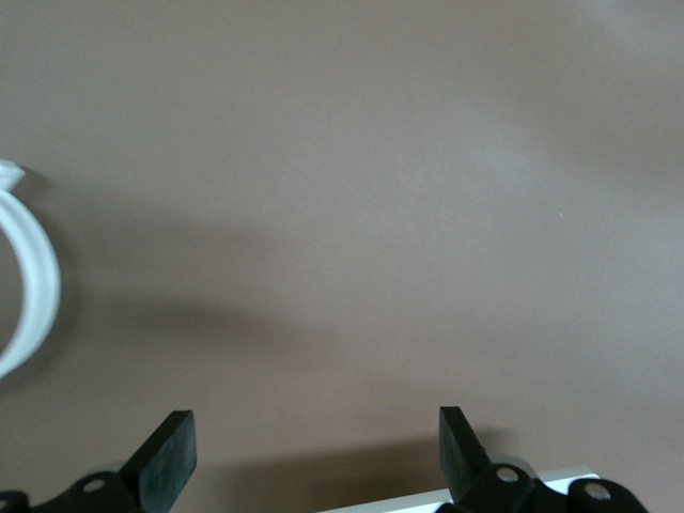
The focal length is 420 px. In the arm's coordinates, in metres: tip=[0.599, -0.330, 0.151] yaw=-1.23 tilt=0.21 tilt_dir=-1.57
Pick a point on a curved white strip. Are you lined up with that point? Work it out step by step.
Curved white strip: at (36, 279)
Going straight down, the gripper lands at: (291, 311)
Error right in the image ≈ -0.162 m
Error up in the image ≈ 0.039 m
Image right, in the arm's axes = (cos(yaw), sin(yaw)) = (cos(-1.23), sin(-1.23)) = (0.334, -0.942)
Image up, in the arm's axes = (-sin(yaw), cos(yaw)) = (0.942, 0.334)
Move = error right × image right + error up × image up = -0.162 × (0.334, -0.942) + 0.039 × (0.942, 0.334) = (-0.017, 0.166) m
Goal = tip + move = (0.599, -0.330) + (-0.017, 0.166) = (0.582, -0.164) m
Length of the move = √((-0.017)² + 0.166²) = 0.167 m
Lined up (within 0.02 m)? 0.167 ≥ 0.02, so no
